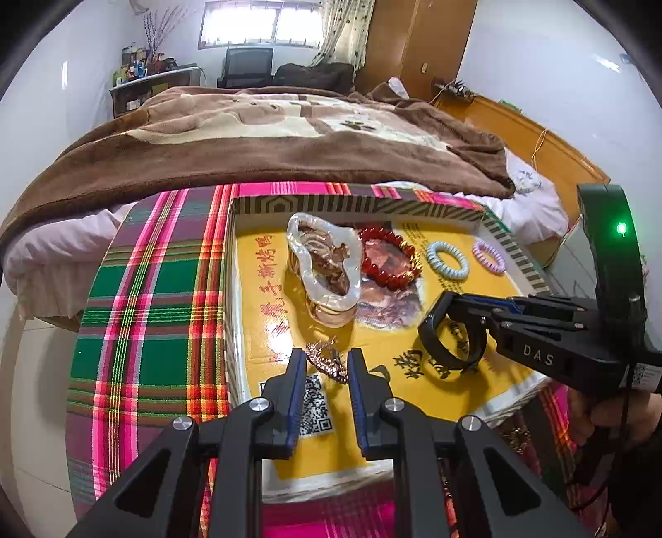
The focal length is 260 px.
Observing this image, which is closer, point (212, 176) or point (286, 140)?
point (212, 176)

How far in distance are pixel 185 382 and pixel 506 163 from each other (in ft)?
4.555

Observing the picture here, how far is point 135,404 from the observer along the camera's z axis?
115 mm

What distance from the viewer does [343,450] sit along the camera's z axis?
0.126 meters

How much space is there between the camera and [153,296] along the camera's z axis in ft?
0.554

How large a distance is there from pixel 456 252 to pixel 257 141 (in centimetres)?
49.9

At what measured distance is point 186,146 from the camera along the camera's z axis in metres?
0.436

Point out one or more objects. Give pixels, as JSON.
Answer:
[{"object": "glossy black bangle", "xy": [450, 335]}, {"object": "gold chain necklace", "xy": [325, 359]}]

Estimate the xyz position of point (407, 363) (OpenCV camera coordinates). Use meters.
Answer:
(0.056, 0.052, 0.168)

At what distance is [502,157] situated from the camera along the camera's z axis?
85.8 centimetres

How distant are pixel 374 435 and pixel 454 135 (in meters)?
1.455

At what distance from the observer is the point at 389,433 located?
0.067m

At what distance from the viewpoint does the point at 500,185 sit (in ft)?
2.322

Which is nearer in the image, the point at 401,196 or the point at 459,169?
the point at 401,196

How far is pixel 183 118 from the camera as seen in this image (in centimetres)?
45.7

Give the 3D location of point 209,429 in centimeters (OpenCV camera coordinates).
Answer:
(-3.7, 4.4, 6.5)

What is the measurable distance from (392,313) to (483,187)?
0.727 metres

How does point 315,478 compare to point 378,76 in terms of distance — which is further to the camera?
point 378,76
